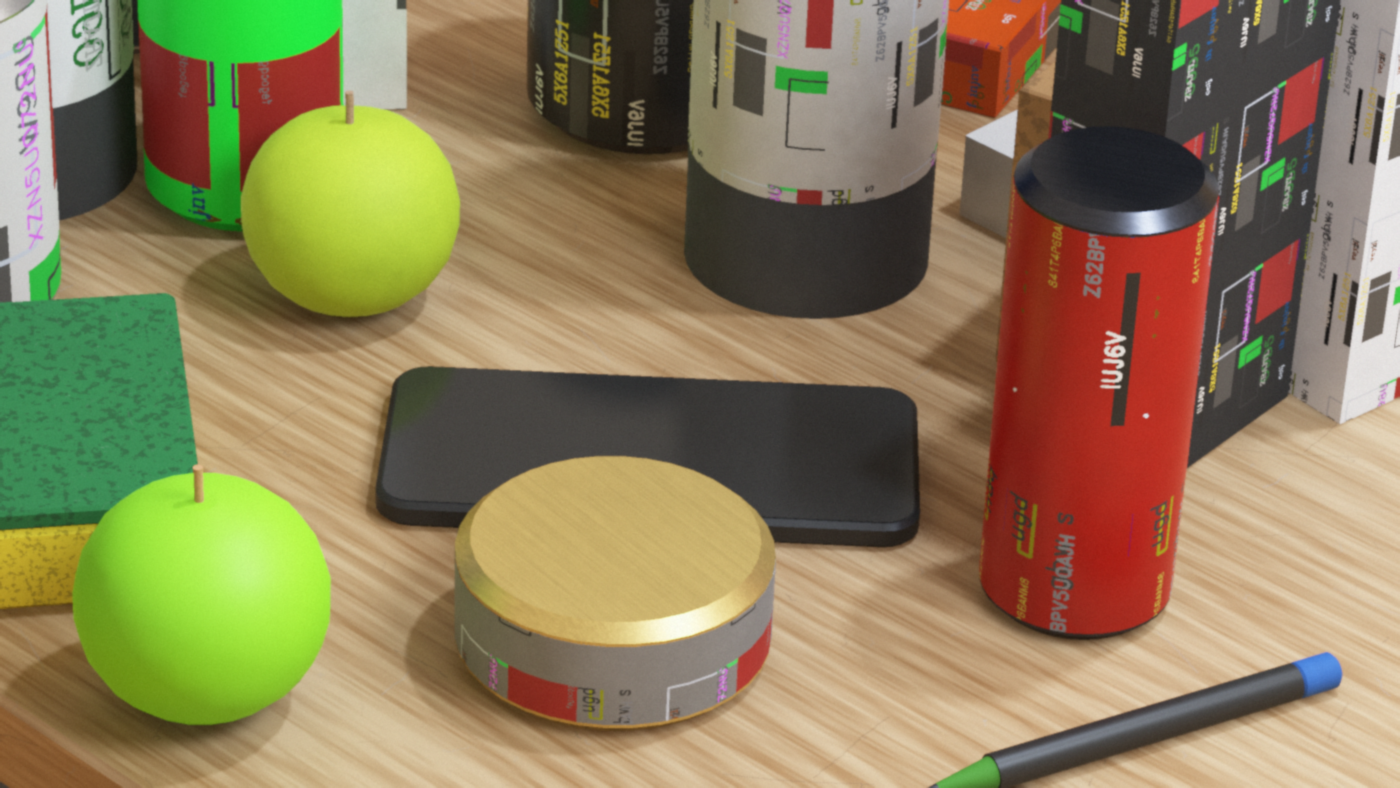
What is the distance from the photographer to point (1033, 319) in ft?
3.586

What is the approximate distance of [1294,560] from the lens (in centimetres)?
117.8

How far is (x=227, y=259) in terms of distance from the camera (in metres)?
1.293

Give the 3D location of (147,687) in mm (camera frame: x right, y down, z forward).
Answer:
(-140, 74, 1069)

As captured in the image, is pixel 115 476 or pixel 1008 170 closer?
pixel 115 476

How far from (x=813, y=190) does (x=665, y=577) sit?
0.192 metres

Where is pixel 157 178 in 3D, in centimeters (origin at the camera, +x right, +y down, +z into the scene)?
(-16.8, -6.7, 130.5)

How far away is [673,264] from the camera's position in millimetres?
1300

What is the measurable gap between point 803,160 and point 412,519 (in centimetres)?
16.9

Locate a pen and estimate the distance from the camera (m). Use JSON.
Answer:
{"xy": [1149, 724], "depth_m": 1.097}

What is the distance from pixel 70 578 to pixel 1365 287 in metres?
0.378

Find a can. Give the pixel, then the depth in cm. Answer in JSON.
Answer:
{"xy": [614, 593], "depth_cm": 109.2}

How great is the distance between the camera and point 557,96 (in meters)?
1.353

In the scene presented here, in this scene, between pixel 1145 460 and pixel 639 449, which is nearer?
pixel 1145 460

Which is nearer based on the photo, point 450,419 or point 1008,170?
point 450,419

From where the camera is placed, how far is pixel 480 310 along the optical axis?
1.274 meters

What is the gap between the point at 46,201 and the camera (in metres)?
1.243

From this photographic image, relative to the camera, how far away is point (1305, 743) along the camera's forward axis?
3.631 ft

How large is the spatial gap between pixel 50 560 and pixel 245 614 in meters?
0.090
